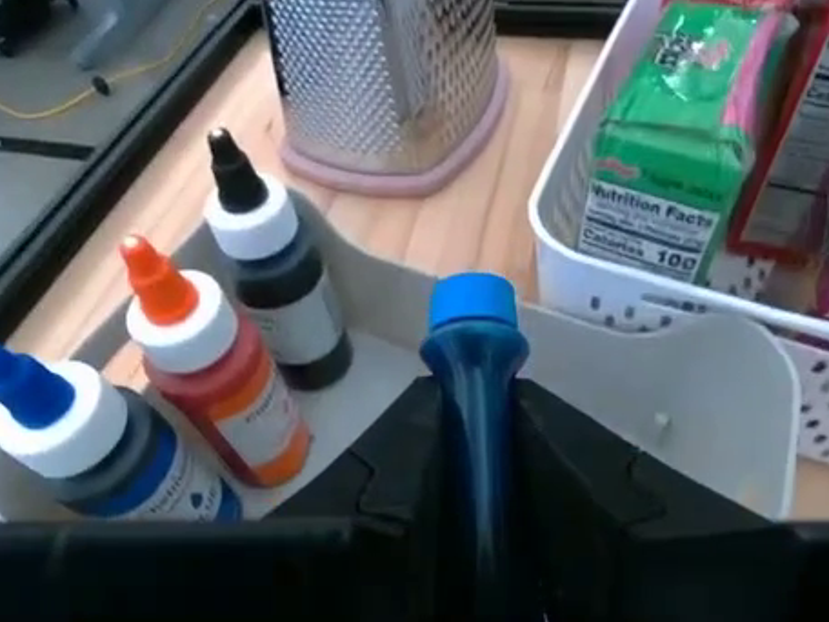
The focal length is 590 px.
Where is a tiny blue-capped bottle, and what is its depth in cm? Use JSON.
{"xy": [80, 430], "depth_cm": 14.9}
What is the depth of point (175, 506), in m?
0.18
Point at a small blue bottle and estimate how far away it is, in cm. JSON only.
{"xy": [477, 344], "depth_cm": 9.7}
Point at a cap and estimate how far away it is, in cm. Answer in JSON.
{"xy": [473, 295], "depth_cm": 10.3}
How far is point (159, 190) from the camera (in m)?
0.36
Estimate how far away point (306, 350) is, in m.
0.23
